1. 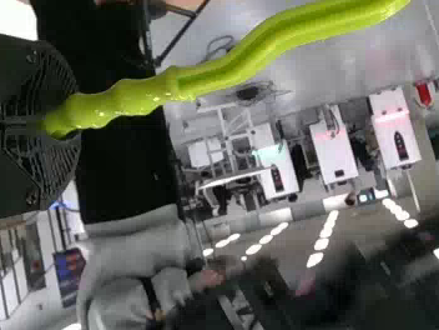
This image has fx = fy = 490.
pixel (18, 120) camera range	19.4 centimeters
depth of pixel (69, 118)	20.8 centimeters
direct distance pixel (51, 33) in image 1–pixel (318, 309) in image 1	138.3 centimeters
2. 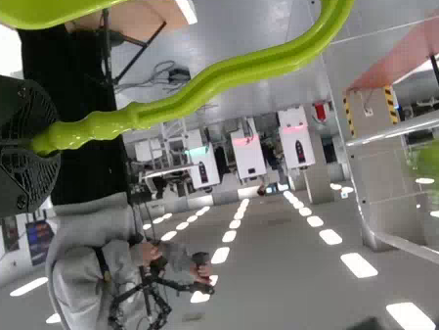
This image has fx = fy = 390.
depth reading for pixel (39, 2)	37.2 centimeters
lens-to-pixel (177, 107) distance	22.0 centimeters
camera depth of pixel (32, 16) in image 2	36.7 centimeters
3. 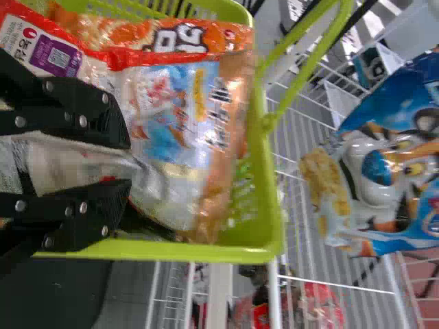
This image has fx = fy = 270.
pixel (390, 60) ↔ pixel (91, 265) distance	198.1 centimeters
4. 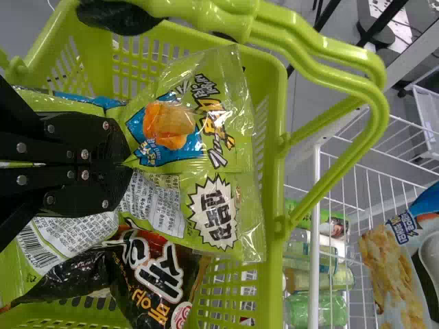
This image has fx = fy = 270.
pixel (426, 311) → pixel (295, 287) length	30.2 centimeters
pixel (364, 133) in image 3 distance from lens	40.1 centimeters
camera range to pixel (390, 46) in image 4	201.4 centimeters
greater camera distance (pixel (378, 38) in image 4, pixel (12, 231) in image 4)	pixel (378, 38) in image 4
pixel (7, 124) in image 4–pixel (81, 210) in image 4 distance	4.7 centimeters
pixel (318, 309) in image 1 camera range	31.4 centimeters
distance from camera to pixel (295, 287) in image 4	56.2 centimeters
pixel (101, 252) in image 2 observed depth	155.1 centimeters
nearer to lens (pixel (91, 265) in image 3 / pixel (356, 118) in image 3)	pixel (356, 118) in image 3
